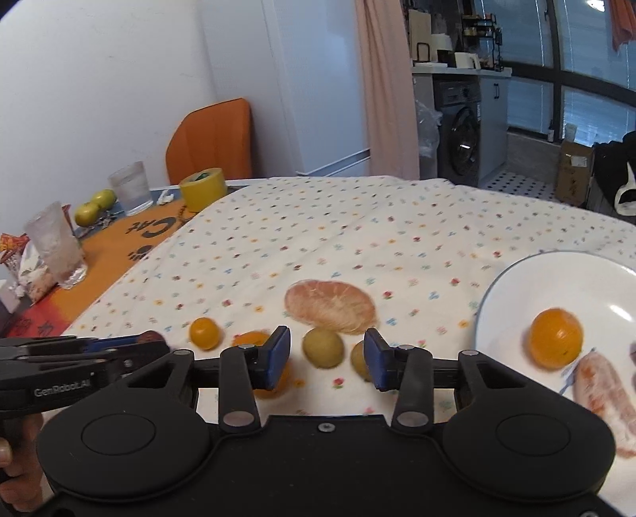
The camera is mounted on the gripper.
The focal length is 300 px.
The real-world distance between the spot at pixel (339, 158) and the spot at pixel (418, 242) is approximately 82.3 centimetres.
From the viewpoint of this photo, the spot at pixel (412, 199) is 36.2 centimetres away.
The camera's distance to the spot at pixel (527, 60) is greater than its distance to the spot at pixel (418, 242) by 131.0 centimetres.
The spot at pixel (527, 60) and the spot at pixel (90, 323) are 293.6 centimetres apart.
A string stretched from the spot at pixel (384, 296) to the spot at pixel (148, 393) would measure 19.9 centimetres.
Comparing the spot at pixel (339, 158) with the spot at pixel (384, 296), the object at greater depth is the spot at pixel (339, 158).
